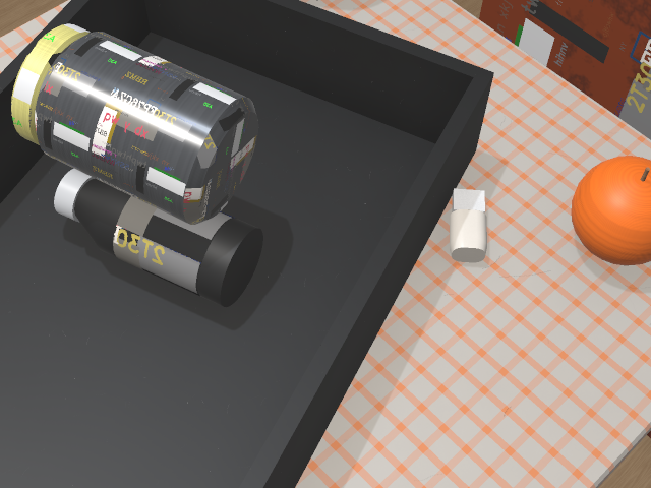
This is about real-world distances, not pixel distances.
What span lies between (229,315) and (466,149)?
18.0 centimetres

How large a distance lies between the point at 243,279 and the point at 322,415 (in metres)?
0.10

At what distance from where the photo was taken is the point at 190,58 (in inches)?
26.63

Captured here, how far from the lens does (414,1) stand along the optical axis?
0.72 metres

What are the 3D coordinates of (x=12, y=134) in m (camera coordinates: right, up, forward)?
(-0.191, 0.067, 0.586)

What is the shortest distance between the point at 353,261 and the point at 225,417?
126mm

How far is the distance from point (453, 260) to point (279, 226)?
111 mm

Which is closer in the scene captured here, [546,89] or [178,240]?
[178,240]

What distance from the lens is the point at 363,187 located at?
2.020ft

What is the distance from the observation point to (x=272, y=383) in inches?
21.18

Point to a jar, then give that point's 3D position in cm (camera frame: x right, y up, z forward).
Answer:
(135, 121), at (-9.7, 6.3, 48.9)

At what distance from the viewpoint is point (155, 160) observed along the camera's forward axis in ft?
1.60

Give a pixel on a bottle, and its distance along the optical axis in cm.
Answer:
(164, 239), 53.6 cm

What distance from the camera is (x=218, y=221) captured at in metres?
0.54

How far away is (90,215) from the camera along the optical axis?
0.55 meters

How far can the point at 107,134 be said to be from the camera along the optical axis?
1.621ft

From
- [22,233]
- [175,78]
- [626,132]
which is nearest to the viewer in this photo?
[175,78]

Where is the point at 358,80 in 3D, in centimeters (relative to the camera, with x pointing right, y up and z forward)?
(2.2, 10.7, 62.5)

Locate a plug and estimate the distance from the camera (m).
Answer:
(468, 226), 0.582 m

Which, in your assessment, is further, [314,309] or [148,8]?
[148,8]
